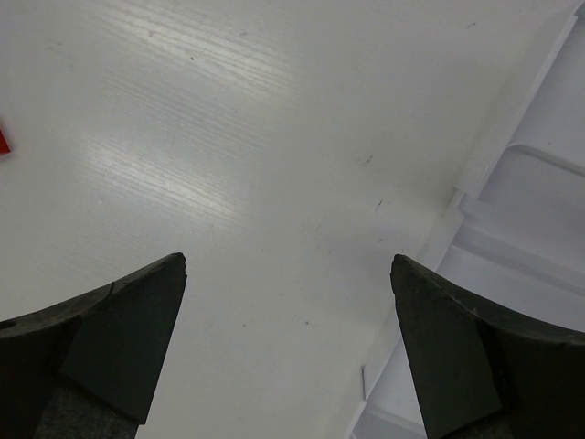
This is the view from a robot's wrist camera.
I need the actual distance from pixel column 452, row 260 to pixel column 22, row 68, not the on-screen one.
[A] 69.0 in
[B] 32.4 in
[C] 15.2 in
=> [C] 15.2 in
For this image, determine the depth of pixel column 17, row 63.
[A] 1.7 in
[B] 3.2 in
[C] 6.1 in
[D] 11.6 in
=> [D] 11.6 in
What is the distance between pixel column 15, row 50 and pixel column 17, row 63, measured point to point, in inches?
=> 0.4 in.
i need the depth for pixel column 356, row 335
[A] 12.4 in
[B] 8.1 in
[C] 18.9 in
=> [A] 12.4 in
